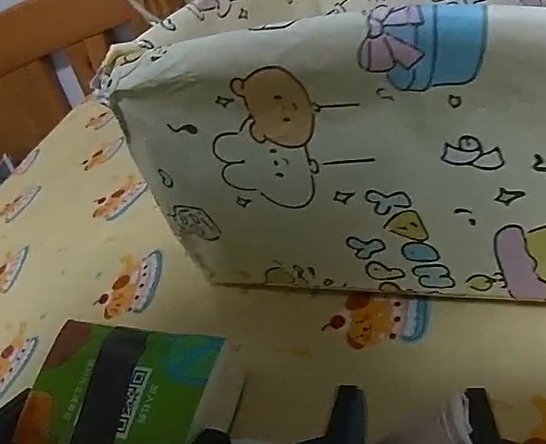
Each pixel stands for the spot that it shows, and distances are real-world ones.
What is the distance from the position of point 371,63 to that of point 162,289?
14.1cm

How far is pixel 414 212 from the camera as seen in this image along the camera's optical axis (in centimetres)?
13.2

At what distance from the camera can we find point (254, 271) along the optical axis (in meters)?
0.177

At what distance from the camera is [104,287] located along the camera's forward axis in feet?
0.749

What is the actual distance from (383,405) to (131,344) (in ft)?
0.268

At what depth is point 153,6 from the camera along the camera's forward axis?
64.0 centimetres

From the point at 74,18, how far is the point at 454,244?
75.1 centimetres

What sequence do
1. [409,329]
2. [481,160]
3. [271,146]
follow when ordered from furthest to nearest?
[409,329] → [271,146] → [481,160]

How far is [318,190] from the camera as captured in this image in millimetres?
138

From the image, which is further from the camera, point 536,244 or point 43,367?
point 43,367

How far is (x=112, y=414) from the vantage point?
13.5cm

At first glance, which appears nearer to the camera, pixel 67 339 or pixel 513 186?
pixel 513 186

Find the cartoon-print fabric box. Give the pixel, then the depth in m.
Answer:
[455, 163], 0.117 m

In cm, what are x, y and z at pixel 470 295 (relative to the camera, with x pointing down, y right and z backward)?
(2.3, 6.2, -14.6)

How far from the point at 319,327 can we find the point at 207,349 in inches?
1.72

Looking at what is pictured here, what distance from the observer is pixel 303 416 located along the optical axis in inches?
5.65

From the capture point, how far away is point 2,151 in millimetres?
950

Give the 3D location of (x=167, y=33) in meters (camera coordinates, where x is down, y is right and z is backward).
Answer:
(-0.066, -0.040, -0.166)
